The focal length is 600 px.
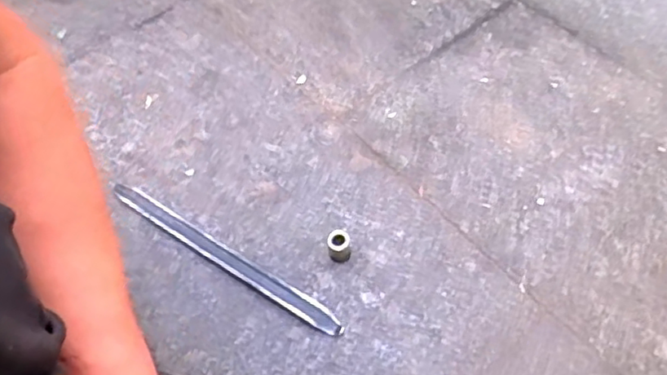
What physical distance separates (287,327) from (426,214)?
0.589ft

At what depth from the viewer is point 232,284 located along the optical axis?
1.875ft

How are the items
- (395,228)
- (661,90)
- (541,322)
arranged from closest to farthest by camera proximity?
(541,322) < (395,228) < (661,90)

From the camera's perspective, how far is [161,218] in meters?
0.61

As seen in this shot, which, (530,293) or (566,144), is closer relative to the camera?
(530,293)

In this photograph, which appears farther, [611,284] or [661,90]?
[661,90]

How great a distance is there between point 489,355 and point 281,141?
0.31m

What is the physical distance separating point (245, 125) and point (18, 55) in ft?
1.18

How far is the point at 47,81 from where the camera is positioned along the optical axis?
0.35m

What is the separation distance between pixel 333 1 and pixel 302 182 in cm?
30.3

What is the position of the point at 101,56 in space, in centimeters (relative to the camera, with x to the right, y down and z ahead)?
(-29.7, -16.8, 76.8)

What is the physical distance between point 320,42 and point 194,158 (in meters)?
0.22

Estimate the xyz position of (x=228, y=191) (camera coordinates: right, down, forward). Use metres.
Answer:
(-0.111, 0.004, 0.634)

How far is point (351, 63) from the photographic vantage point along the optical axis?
2.388ft

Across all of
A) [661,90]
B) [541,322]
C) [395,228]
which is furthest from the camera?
[661,90]

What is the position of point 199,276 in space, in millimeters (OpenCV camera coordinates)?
(-129, 86, 578)

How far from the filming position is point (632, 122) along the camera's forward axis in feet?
2.16

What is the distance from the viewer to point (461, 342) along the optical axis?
1.732ft

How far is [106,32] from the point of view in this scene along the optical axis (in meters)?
0.80

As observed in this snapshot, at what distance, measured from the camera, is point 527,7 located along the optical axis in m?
0.77

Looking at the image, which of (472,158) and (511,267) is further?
(472,158)

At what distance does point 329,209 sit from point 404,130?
0.13 metres

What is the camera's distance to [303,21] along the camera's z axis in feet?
2.54
